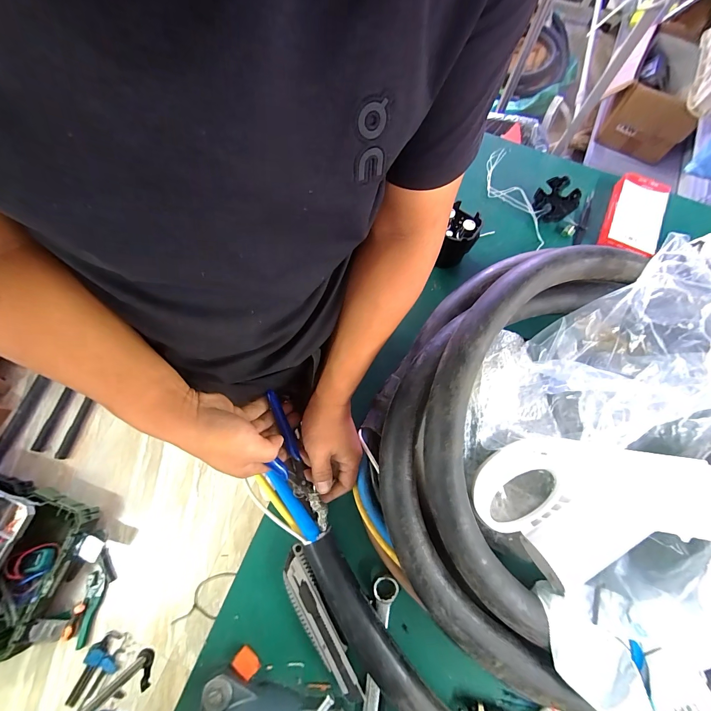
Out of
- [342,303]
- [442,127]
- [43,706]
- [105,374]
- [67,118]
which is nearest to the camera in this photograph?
[67,118]

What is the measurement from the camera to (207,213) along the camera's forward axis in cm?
17.7

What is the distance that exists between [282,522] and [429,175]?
40.0cm

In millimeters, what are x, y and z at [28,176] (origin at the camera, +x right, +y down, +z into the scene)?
(-153, -84, 150)

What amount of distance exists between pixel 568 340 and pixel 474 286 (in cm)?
13.4

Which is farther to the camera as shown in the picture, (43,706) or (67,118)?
(43,706)

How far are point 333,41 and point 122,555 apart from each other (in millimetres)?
1566

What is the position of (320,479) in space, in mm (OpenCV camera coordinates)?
(-41, 144, 374)

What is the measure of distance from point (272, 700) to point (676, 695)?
1.277 ft

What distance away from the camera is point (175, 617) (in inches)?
43.23

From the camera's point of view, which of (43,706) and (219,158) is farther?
(43,706)

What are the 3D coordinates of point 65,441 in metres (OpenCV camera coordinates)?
(-1.131, 0.335, 1.249)

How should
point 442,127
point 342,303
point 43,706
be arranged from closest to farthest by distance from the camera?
point 442,127 < point 342,303 < point 43,706

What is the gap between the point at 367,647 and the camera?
13.26 inches

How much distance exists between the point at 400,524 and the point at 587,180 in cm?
67.3

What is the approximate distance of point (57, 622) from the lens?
107.0 centimetres

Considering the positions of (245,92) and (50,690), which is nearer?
(245,92)

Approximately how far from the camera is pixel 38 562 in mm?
1061

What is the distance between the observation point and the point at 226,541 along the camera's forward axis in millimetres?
1175

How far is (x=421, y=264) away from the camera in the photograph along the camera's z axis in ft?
1.023

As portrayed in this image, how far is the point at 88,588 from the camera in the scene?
1.117 m

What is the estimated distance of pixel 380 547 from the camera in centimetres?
38.7

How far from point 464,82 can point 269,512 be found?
0.450m
